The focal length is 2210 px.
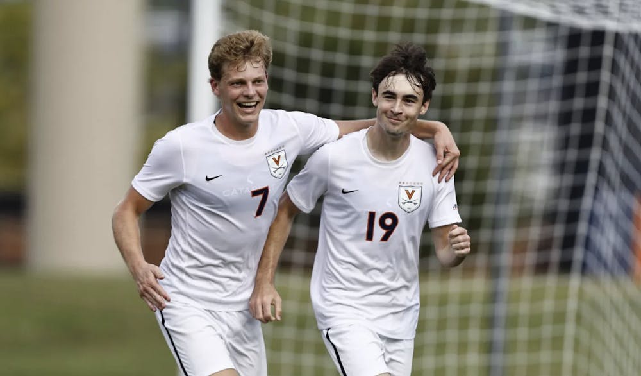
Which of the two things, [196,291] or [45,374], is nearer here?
[196,291]

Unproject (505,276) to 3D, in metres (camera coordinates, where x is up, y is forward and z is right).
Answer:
(-0.74, 18.52, 1.55)

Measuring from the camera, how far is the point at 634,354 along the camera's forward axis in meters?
20.5

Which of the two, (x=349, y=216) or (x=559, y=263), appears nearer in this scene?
(x=349, y=216)

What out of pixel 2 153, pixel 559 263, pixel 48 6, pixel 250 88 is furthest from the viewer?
pixel 2 153

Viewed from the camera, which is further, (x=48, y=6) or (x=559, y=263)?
(x=48, y=6)

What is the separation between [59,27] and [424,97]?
30.6 m

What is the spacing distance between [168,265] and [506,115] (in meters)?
8.38

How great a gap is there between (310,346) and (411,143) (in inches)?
506

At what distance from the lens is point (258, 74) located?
10.2 meters

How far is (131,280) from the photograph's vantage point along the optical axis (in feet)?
116

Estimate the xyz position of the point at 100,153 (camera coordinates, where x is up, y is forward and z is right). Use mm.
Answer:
(660, 41656, -4157)

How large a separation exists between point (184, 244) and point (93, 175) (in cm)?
3118

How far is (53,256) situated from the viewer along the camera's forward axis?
138ft

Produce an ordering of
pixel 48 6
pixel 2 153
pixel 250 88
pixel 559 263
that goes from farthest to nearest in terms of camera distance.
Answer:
1. pixel 2 153
2. pixel 48 6
3. pixel 559 263
4. pixel 250 88

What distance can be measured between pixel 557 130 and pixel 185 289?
14127mm

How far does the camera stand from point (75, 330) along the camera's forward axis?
30078 millimetres

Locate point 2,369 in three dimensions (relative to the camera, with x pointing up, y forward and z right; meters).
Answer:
(-2.05, 24.86, -3.59)

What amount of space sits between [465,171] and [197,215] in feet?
50.2

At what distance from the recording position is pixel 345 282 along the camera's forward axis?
10891mm

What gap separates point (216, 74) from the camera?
1024 cm

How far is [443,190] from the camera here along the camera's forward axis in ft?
35.9

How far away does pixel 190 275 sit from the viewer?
10.8 metres
